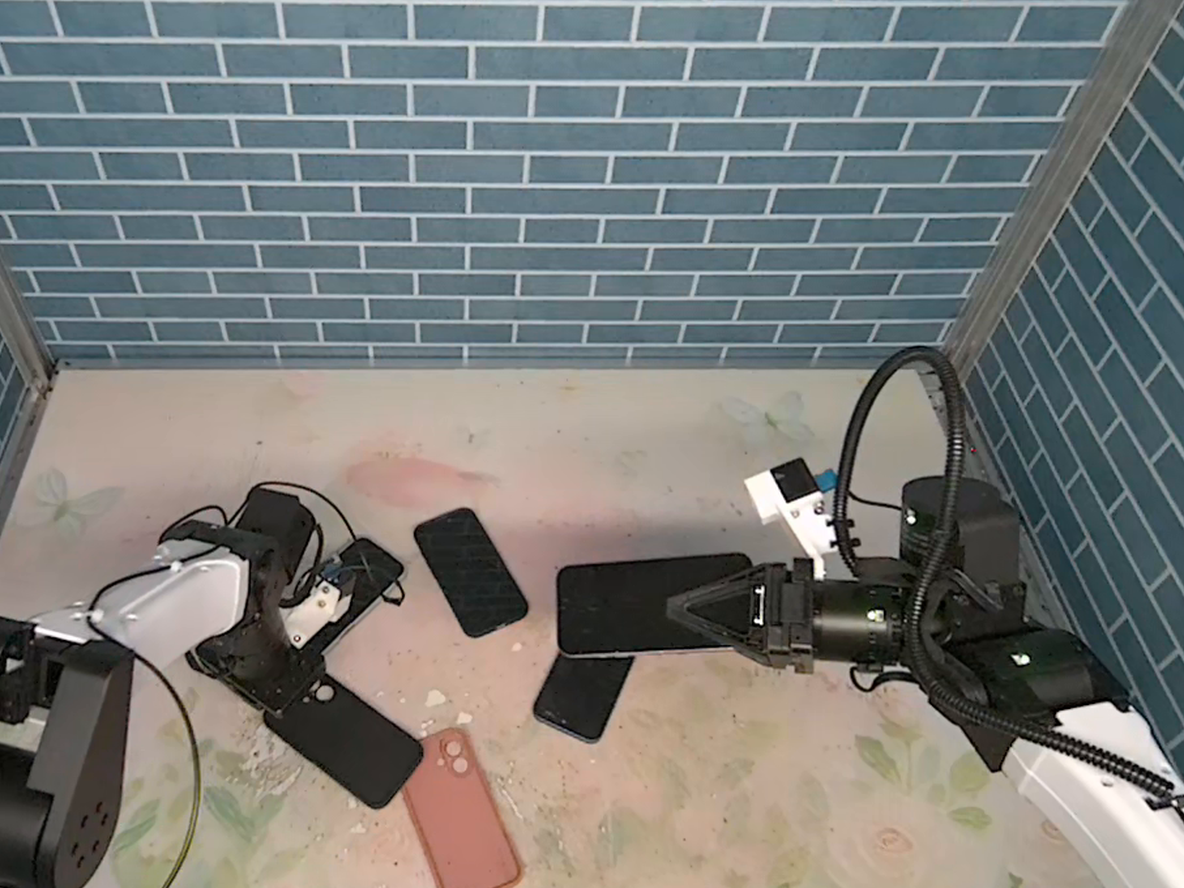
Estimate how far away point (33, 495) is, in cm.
111.2
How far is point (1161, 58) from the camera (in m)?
0.922
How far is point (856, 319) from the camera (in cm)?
122.3
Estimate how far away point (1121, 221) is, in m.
0.973
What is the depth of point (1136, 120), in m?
0.953
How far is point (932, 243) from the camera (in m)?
1.135
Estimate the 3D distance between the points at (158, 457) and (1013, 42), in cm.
101.7
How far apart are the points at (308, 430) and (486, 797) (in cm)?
49.4
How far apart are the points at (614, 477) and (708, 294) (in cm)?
26.2
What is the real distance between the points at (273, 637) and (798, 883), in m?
0.503
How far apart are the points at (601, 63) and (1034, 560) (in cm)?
75.1
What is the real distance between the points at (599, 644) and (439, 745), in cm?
27.0
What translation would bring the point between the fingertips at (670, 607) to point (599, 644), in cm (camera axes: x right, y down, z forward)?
-5.1, 2.8, 0.7
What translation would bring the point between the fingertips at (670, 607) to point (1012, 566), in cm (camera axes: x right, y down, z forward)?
18.3, -4.5, -12.0
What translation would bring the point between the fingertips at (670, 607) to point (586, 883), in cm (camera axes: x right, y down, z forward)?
-4.5, 26.1, 13.1
